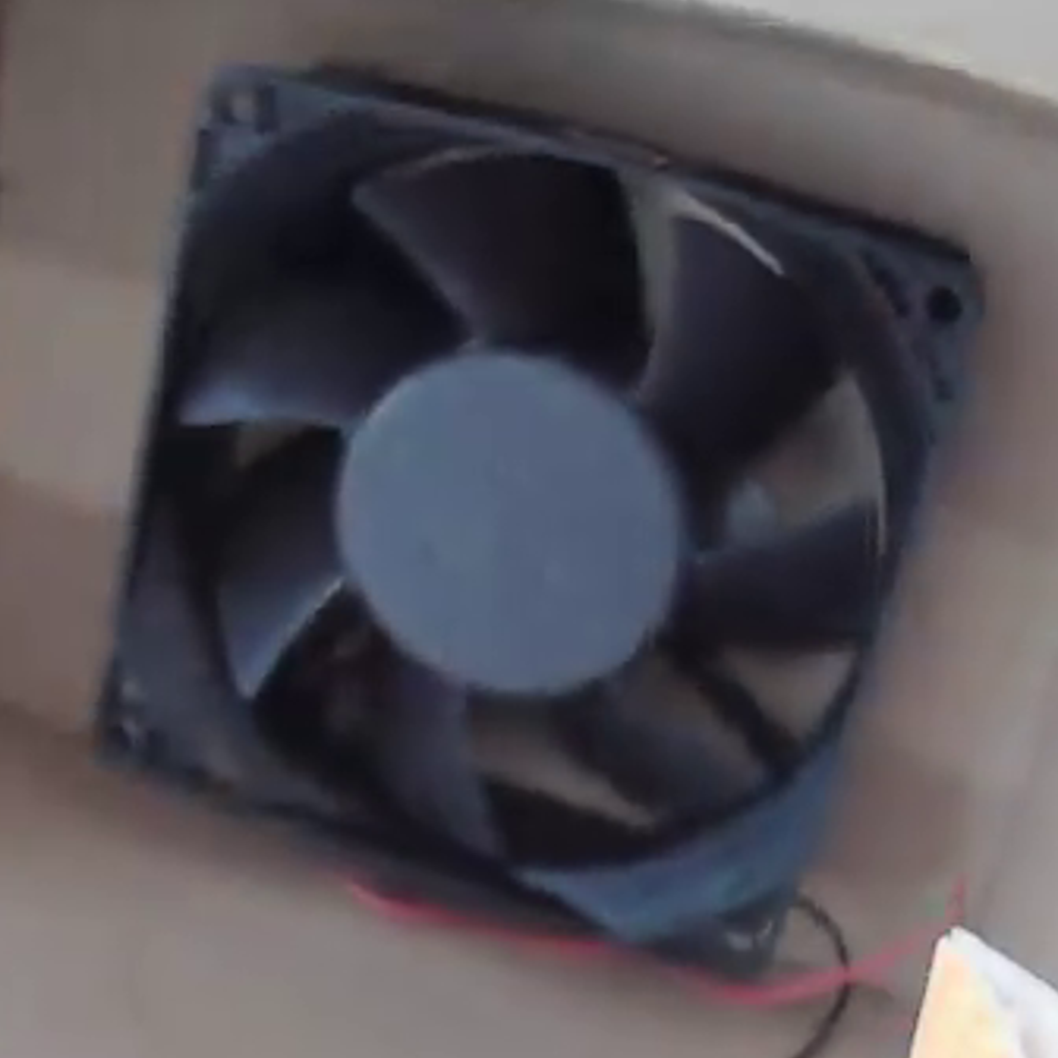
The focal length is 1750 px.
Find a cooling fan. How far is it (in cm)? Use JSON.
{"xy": [543, 439], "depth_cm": 19.2}
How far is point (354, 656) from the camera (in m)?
0.22
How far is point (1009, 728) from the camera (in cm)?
22.4
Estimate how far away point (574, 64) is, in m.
0.21
